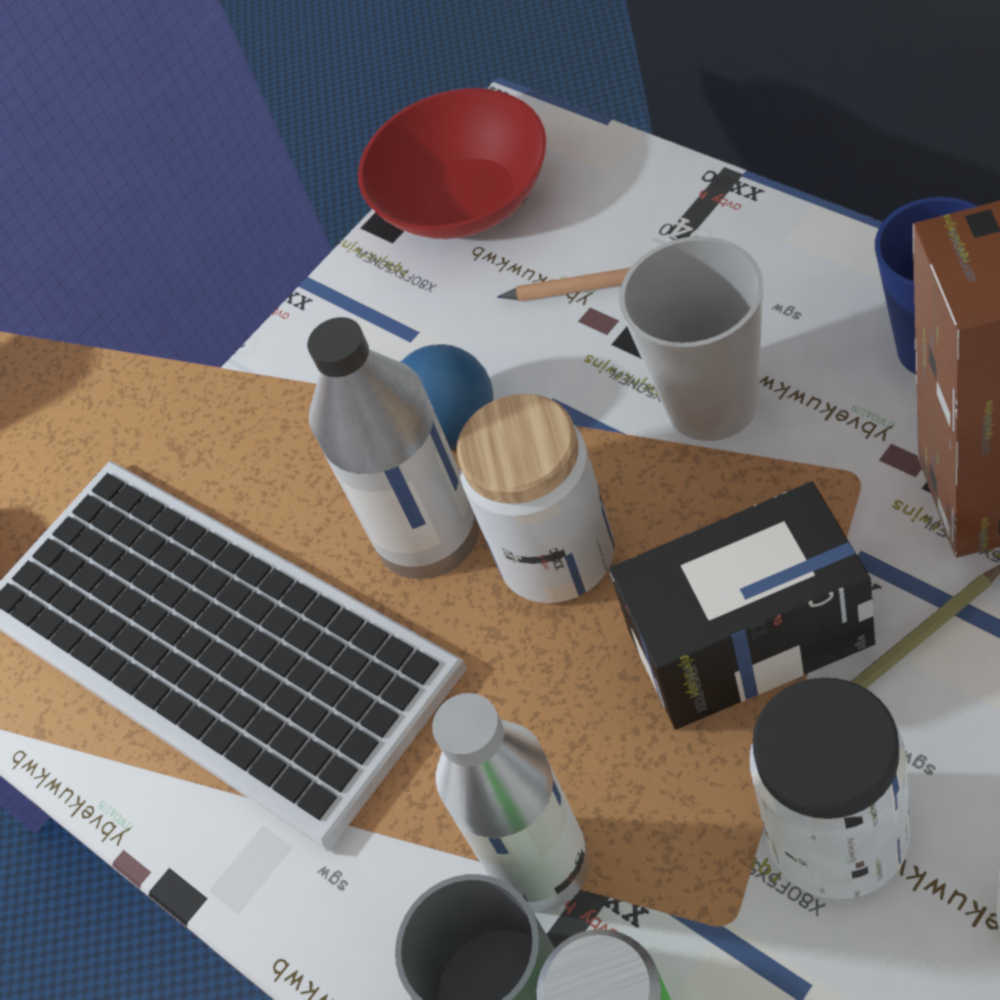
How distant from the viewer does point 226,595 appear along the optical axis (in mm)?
981

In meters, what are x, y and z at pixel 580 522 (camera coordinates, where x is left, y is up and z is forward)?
(-0.044, -0.012, 0.890)

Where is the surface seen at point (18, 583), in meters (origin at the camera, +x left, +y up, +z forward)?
(0.304, -0.053, 1.022)

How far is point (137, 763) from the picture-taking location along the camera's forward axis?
949mm

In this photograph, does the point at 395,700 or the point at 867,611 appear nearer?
the point at 867,611

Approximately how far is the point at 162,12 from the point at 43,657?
2.128ft

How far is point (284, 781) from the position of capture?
901mm

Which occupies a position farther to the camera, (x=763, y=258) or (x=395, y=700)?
(x=763, y=258)

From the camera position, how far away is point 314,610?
3.151 feet

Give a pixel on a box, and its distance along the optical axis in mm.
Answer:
[746, 604], 834 mm

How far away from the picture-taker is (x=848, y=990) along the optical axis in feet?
2.585

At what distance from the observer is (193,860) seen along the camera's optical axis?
90.6 centimetres

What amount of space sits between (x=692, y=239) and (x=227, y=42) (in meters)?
0.686

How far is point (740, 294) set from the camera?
0.950 meters

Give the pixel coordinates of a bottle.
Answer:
(389, 454)

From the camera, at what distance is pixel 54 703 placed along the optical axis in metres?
0.986

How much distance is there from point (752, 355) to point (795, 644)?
6.95 inches

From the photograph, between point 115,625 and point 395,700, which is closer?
point 395,700

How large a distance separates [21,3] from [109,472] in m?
0.447
